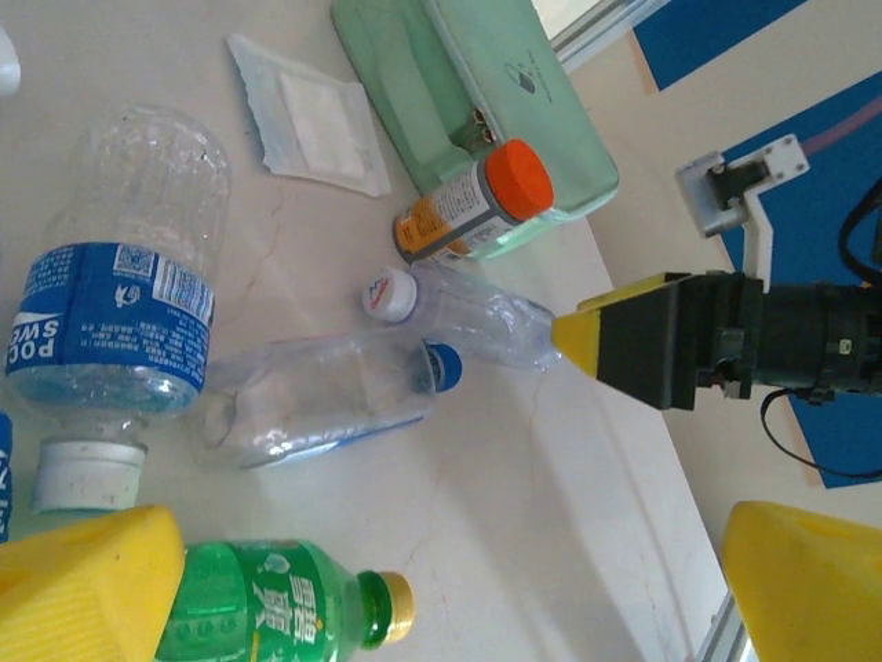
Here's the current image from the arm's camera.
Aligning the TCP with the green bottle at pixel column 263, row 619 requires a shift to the left.
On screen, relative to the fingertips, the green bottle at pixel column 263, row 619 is lower.
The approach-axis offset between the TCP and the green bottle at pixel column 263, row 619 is 5.1 cm.
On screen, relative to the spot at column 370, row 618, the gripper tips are higher.
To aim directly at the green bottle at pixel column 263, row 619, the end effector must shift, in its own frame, down.
